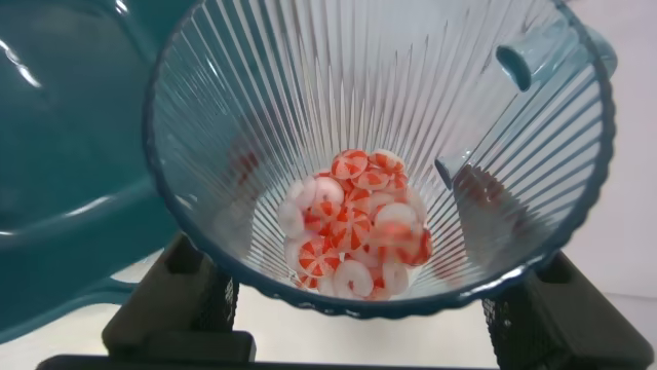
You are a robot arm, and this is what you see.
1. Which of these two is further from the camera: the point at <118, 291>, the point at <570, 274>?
the point at <118, 291>
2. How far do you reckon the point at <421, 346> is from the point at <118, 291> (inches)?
13.6 in
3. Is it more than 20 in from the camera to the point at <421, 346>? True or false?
false
